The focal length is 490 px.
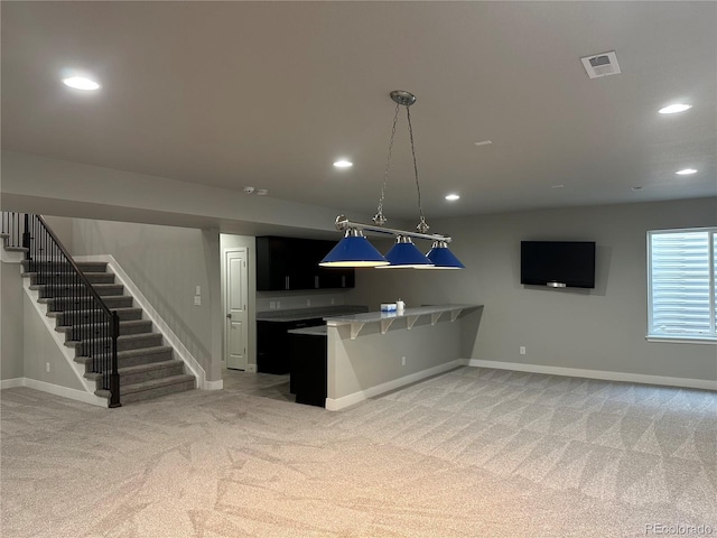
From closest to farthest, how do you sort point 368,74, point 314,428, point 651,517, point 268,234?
point 368,74, point 651,517, point 314,428, point 268,234

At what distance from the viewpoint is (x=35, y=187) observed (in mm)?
4098

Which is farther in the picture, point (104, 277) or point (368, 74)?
point (104, 277)

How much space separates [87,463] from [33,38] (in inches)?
128

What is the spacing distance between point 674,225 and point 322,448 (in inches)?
224

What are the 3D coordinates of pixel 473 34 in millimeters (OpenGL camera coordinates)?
(500, 1021, -2127)

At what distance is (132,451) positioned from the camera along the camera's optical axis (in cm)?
424

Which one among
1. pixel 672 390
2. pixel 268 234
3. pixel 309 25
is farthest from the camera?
pixel 268 234

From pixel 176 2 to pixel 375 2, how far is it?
2.51ft

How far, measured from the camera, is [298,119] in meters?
3.25

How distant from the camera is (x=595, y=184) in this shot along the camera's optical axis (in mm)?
5535

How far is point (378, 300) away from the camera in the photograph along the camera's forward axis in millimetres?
9398

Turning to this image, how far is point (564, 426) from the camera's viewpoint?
4.87m

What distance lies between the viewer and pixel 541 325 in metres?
7.65

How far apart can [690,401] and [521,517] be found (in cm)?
402

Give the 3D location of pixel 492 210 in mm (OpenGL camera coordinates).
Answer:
(2071, 910, -7562)

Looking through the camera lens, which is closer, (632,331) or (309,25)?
(309,25)

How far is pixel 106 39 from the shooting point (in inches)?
85.4

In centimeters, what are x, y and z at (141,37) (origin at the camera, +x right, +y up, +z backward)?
(-95, 102, -215)

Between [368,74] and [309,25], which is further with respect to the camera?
[368,74]

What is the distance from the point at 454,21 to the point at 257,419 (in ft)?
14.2

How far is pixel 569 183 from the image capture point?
547 cm

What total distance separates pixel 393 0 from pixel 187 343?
6.06 metres
